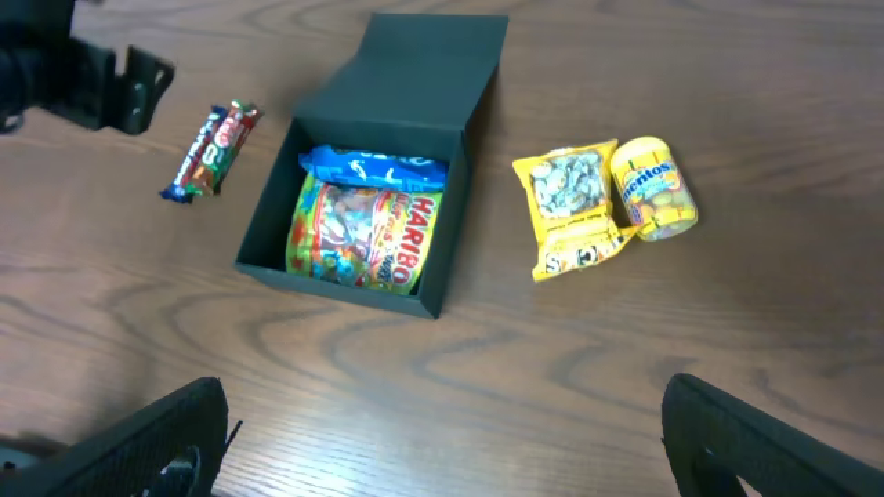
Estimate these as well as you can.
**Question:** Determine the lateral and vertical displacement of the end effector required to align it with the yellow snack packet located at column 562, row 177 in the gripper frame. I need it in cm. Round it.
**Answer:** 12 centimetres to the right and 5 centimetres down

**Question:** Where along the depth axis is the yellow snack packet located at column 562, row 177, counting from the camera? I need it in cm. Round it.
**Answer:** ~46 centimetres

